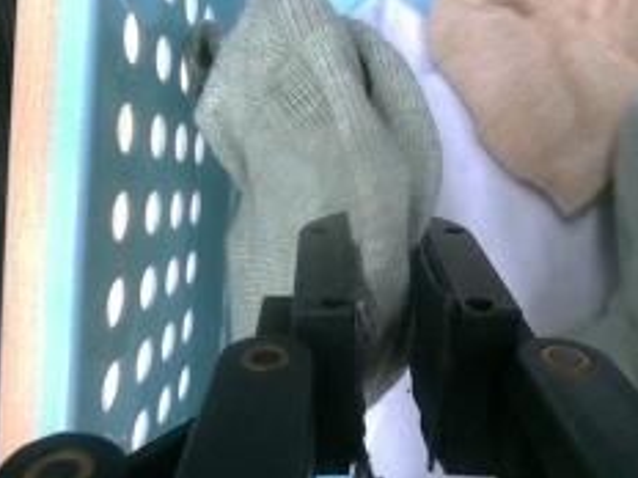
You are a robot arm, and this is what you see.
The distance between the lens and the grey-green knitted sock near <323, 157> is 92 mm.
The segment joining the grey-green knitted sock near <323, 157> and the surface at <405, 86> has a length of 18 mm.
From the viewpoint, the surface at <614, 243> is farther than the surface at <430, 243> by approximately 50 mm.
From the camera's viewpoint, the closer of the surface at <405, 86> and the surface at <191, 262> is the surface at <405, 86>.
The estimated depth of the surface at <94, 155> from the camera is 91 mm.
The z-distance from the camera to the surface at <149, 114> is 111 mm.
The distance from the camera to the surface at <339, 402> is 79 mm.
